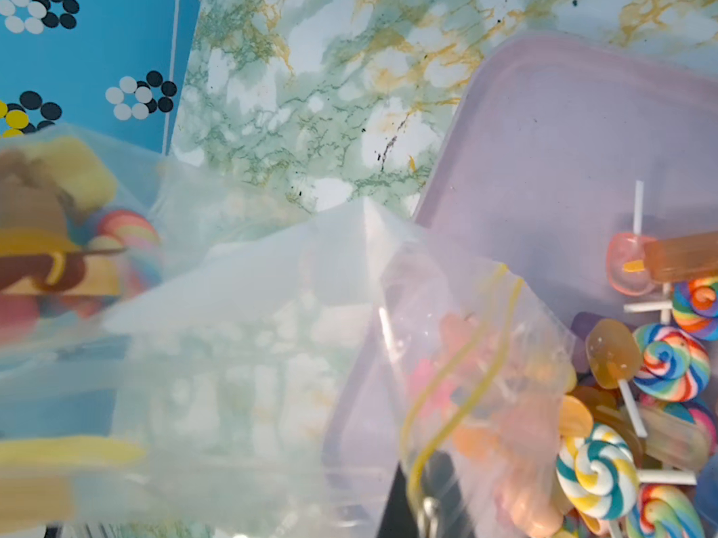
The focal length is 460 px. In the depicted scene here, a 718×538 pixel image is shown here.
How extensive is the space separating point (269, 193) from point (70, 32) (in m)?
0.31

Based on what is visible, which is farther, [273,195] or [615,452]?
[273,195]

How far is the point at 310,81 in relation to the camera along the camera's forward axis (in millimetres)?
333

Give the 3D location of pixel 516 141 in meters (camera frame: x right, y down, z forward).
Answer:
(0.078, -0.059, 0.212)

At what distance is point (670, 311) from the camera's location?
0.16 meters

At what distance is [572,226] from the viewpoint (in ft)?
0.63

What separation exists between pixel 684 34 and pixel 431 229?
0.14 meters

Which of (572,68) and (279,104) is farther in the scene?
(279,104)

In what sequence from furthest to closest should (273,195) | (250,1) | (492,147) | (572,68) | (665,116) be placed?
(250,1), (273,195), (492,147), (572,68), (665,116)

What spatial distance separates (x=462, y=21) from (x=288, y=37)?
0.558ft

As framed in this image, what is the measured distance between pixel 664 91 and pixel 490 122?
79mm

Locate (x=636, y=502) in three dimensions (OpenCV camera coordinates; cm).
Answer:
(8.9, 6.9, 14.4)

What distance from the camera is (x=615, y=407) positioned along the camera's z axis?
16.1 cm

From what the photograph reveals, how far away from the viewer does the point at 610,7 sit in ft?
0.60

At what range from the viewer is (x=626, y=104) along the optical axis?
176 millimetres

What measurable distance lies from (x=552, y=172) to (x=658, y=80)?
0.05 metres

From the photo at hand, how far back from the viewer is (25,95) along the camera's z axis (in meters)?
0.48

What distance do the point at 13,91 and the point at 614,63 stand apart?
541 millimetres

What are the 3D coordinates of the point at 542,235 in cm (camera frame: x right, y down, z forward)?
(8.5, -1.5, 20.0)

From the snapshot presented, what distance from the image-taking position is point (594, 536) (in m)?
0.15

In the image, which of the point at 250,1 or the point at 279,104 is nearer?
the point at 279,104

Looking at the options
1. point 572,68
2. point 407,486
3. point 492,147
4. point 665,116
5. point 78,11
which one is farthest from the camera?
point 78,11

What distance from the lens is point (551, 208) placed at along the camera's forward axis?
0.650ft
